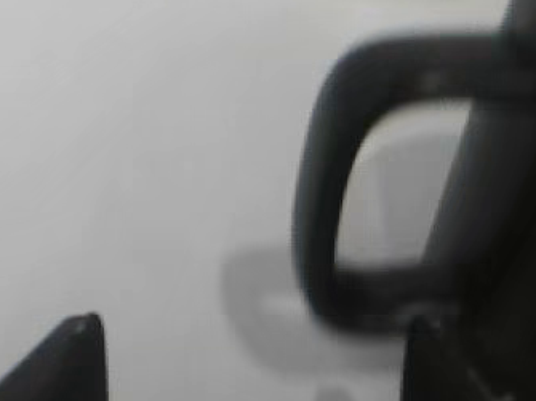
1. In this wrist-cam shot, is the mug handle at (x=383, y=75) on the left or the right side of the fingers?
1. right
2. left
1
